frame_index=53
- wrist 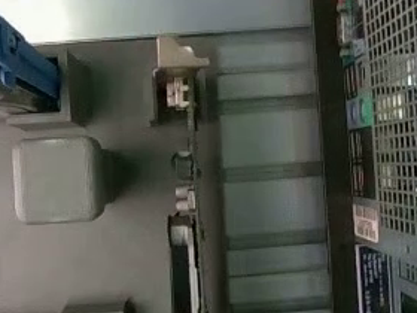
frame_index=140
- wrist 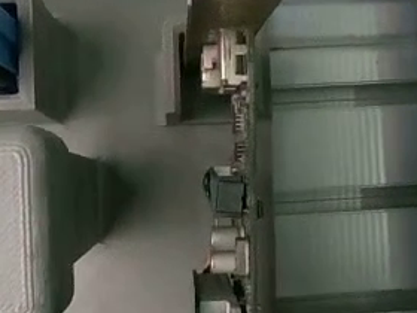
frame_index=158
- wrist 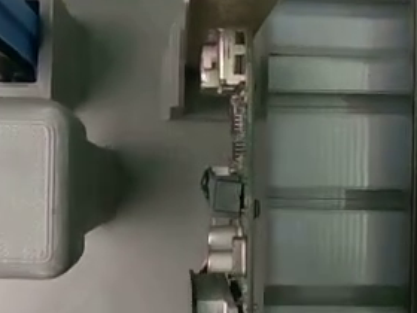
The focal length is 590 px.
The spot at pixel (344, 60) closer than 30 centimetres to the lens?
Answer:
yes
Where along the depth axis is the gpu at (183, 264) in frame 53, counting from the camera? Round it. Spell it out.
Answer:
twenty-six centimetres
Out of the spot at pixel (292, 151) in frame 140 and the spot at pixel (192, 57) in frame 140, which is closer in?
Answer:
the spot at pixel (192, 57) in frame 140
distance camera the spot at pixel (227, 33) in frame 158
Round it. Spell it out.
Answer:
fifteen centimetres
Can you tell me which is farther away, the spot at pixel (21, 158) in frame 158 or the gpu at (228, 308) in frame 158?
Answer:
the gpu at (228, 308) in frame 158
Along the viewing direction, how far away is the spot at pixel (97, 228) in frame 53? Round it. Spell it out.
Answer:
thirty-four centimetres
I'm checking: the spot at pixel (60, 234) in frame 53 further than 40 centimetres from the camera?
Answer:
no
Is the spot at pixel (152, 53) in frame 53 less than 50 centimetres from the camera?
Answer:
yes
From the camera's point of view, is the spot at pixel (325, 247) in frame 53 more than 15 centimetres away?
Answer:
yes
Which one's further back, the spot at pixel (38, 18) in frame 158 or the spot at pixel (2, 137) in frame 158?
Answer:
the spot at pixel (38, 18) in frame 158
